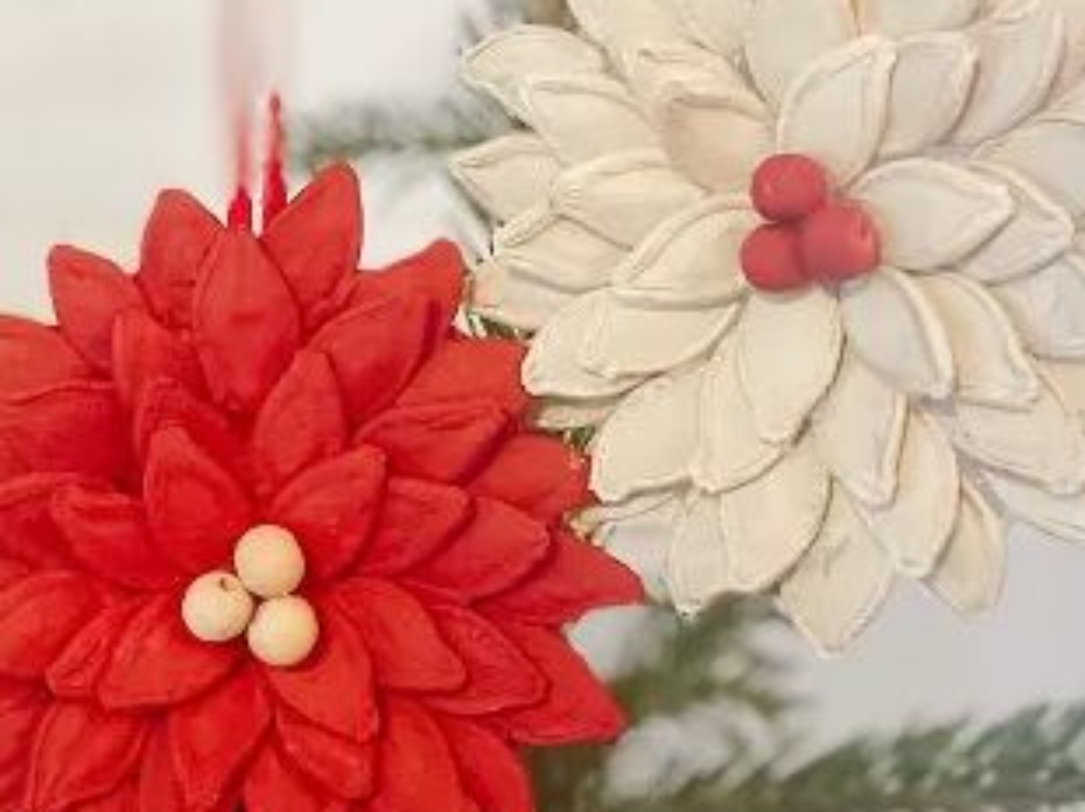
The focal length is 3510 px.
Input: Camera-to-red ornament petal at <243, 323> range (mm)? Answer in a sentence.
Output: The range from the camera to the red ornament petal at <243, 323> is 451 millimeters.
Input: Estimate the physical length of the red ornament petal at <243, 323> from the picture. [mm] Answer in a sentence.
Output: Taking its longest dimension, the red ornament petal at <243, 323> measures about 23 millimeters.
Input: For a two-finger grasp, how wide is the red ornament petal at <243, 323> (mm)? Answer in a sentence.
Output: The red ornament petal at <243, 323> is approximately 14 millimeters in width.
